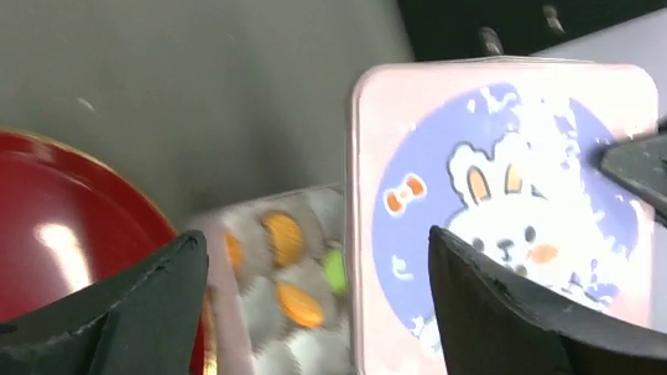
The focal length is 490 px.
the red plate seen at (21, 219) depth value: 0.315m.
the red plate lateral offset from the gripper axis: Left 0.193m.
